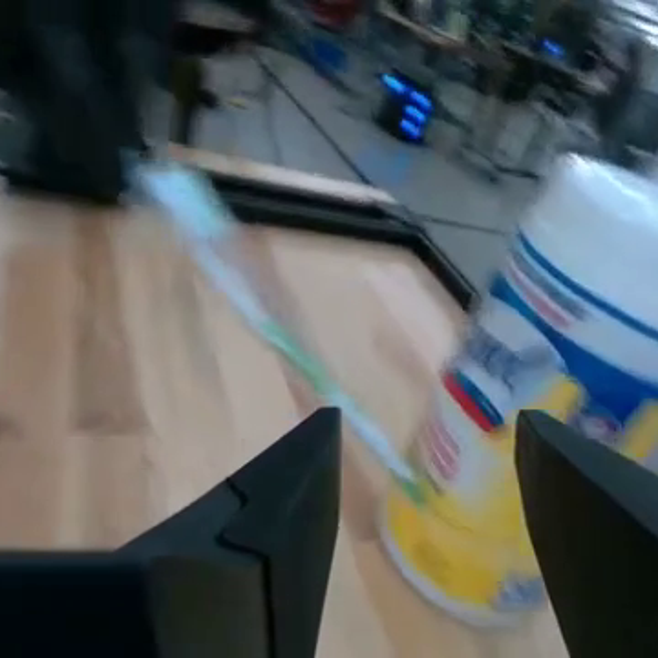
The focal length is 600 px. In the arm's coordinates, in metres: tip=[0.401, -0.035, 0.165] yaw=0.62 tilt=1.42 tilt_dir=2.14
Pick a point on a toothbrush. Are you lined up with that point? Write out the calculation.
Toothbrush: at (269, 340)
Going straight down, the gripper lands: below the image
Error right in the image ~ -0.034 m
Error up in the image ~ 0.295 m
Image right, in the arm's axes = (cos(yaw), sin(yaw)) = (cos(0.62), sin(0.62)) = (0.814, 0.581)
Image up, in the arm's axes = (-sin(yaw), cos(yaw)) = (-0.581, 0.814)
Move = error right * image right + error up * image up = -0.034 * (0.814, 0.581) + 0.295 * (-0.581, 0.814) = (-0.199, 0.220) m
New position = tip + move = (0.401, -0.035) + (-0.199, 0.220) = (0.202, 0.185) m
Distance to move = sqrt((-0.199)**2 + 0.220**2) = 0.297 m
Lined up (within 0.02 m)? 0.297 >= 0.02, so no
